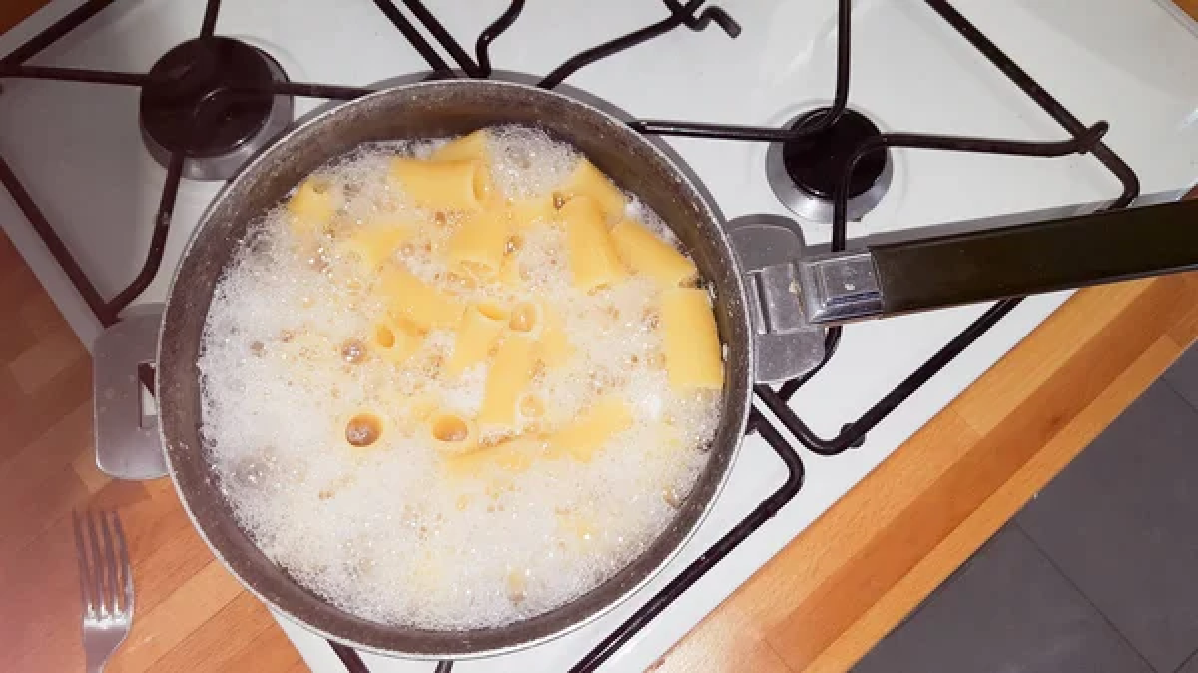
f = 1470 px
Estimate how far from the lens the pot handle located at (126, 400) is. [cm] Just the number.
61.7
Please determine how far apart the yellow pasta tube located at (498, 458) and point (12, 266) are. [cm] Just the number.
25.8
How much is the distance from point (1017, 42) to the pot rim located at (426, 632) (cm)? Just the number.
38.3
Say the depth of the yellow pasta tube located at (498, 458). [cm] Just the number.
60.4
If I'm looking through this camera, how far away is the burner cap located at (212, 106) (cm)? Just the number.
65.8
